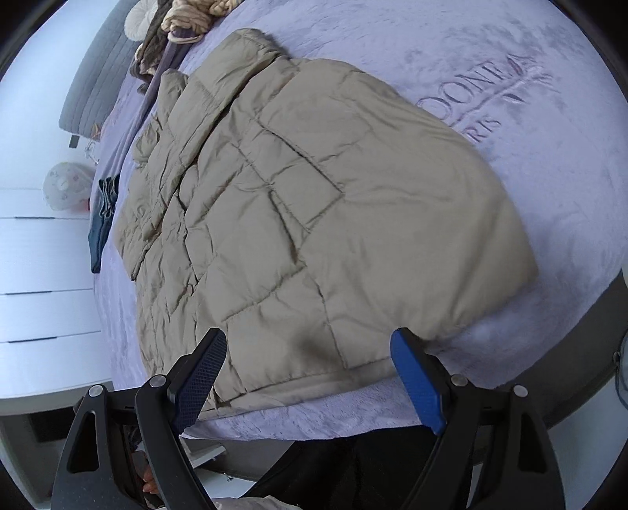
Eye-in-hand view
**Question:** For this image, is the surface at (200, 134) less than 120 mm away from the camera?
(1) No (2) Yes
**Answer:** (1)

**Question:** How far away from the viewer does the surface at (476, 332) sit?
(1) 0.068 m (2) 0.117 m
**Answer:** (2)

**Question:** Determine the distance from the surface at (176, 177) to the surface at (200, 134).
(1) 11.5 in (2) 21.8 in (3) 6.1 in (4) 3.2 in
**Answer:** (4)

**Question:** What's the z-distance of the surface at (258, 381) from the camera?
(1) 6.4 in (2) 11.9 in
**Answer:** (1)

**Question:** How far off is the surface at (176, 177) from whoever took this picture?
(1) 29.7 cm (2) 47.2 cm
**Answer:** (1)

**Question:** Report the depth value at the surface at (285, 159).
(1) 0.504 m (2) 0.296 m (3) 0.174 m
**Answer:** (3)

